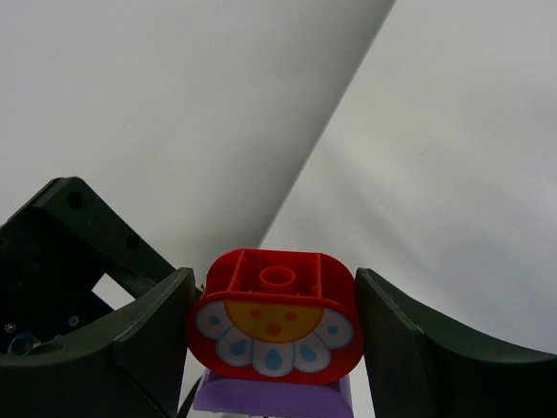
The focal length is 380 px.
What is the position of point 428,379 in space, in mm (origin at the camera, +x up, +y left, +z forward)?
(-34, -30, 73)

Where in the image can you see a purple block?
[274,399]

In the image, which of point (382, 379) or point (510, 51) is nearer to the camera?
point (382, 379)

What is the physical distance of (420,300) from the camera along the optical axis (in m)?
0.34

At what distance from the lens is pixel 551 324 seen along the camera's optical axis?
0.26m

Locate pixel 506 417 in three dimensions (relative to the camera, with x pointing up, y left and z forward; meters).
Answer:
(-0.030, -0.033, 0.053)

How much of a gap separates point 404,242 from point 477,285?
82 millimetres

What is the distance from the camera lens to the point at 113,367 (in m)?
0.07

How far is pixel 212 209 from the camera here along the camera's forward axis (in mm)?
644

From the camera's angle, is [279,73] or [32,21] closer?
[32,21]

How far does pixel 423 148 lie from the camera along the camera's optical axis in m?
0.37

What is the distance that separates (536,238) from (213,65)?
1.365 ft

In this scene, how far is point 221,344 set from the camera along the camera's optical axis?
0.13 m

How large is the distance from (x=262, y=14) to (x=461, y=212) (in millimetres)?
349

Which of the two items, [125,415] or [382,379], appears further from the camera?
[382,379]

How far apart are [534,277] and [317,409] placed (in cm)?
21.8

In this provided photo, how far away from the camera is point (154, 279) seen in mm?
180

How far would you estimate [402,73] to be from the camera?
0.41 meters
